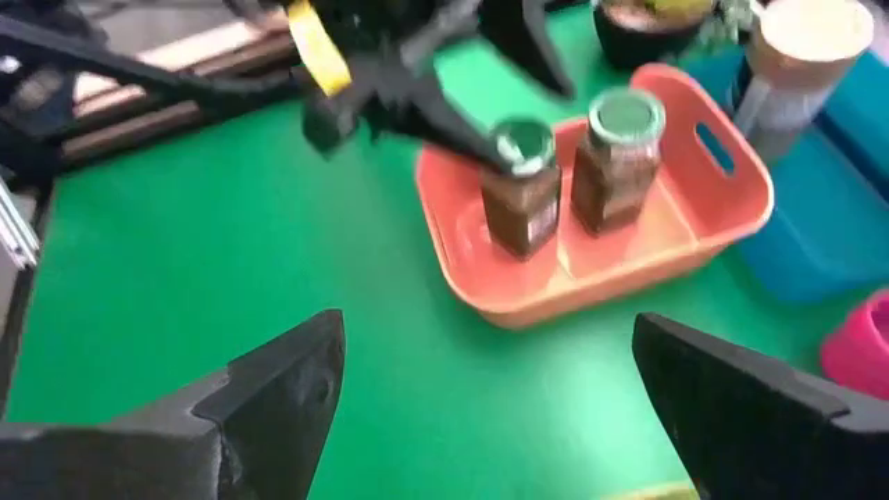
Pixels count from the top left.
From the camera's view, relative to the pink tray at <709, 206>, the green cap at <522, 134> is on the left.
Sideways direction for the jar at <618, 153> to reach alignment with the gripper, in image terms: left.
